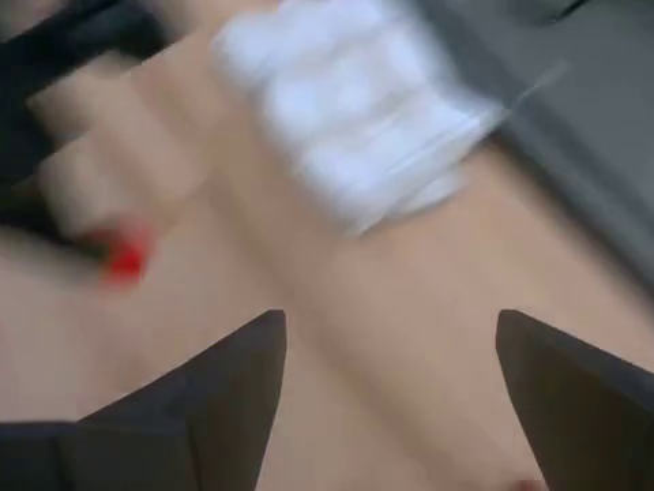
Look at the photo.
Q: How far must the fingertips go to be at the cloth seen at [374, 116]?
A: around 13.9 inches
